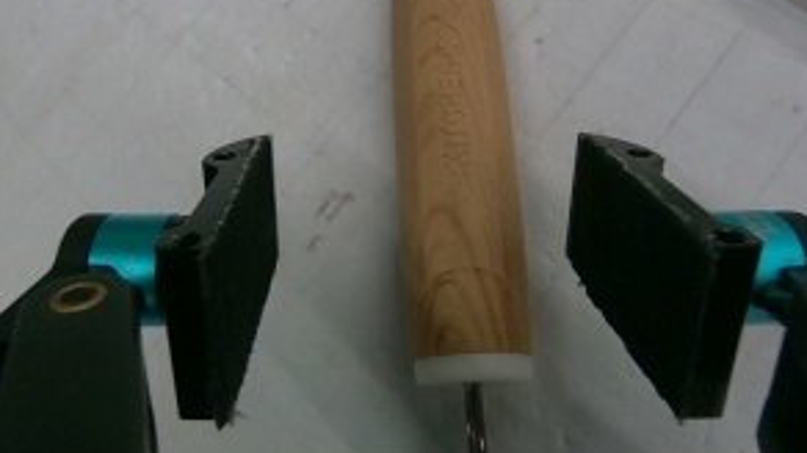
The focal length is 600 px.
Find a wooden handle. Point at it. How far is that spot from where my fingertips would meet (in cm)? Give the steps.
Where the fingertips would meet: pixel (409, 203), depth ≈ 11.2 cm
Wooden handle: pixel (454, 122), depth ≈ 11.2 cm
Ahead = object depth - fingertip depth = 11.2 - 11.2 = 0.0 cm
Right of the fingertips ≈ 0.9 cm
Down from the fingertips ≈ -1.5 cm
Distance = sqrt(ahead^2 + right^2 + down^2) = sqrt(0.0^2 + 0.9^2 + (-1.5)^2) = 1.7 cm
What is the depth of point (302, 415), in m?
0.118
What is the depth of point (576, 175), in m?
0.095
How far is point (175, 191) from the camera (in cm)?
14.7
